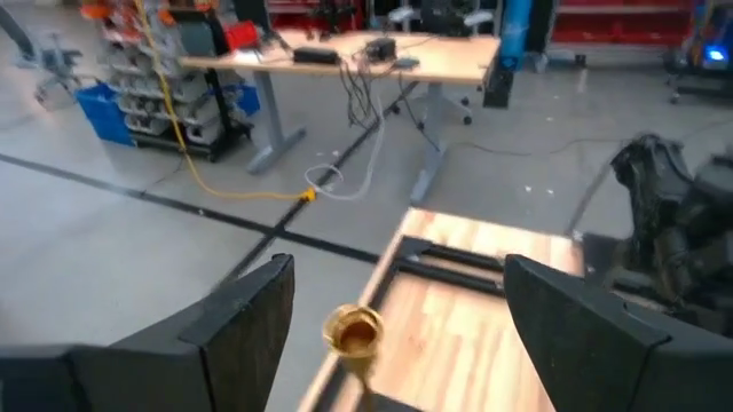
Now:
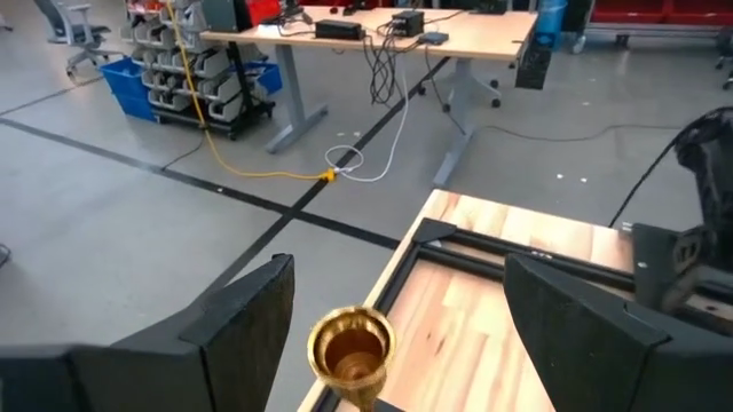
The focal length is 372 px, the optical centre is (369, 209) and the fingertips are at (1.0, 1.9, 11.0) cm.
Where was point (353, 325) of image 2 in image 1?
[357, 319]
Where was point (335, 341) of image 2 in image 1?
[345, 330]
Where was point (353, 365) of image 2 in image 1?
[357, 346]
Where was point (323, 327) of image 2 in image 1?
[335, 320]
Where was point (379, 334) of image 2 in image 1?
[375, 325]
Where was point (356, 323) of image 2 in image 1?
[359, 318]
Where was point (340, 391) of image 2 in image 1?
[350, 362]
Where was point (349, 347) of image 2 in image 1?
[354, 335]
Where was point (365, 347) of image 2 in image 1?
[365, 335]
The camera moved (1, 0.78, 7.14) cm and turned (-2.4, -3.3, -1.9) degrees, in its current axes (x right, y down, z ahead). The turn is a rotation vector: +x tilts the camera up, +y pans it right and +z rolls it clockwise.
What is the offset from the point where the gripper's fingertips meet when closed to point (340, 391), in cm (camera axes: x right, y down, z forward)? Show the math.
In image 1: (350, 362)
Lens distortion: small
Corrected for the turn = (350, 362) rotated by (2.4, 3.3, 1.9) degrees = (367, 344)
Disparity in y = 344 − 391 = -47 px
Pixels from centre = 344 − 209 = 135 px
Depth = (focal length × move down − pixels from centre × move ahead) / disparity = (372 × 0.78 − 135 × 7.14) / (-47) = (290.16 − 963.9) / (-47) = -673.74 / (-47) = 14.3 cm
Right of the camera = (x − centre x) × depth / focal length = (340 − 369) × 14.3 / 372 = -1.1 cm
Down from the camera = (y − centre y) × depth / focal length = (391 − 209) × 14.3 / 372 = 7.0 cm
From the fingertips = (right, down, depth) − fingertips = (-1.1, 7.0, 14.3) − (1.0, 1.9, 11.0) = (-2.1, 5.1, 3.3) cm
Between the fingers? no
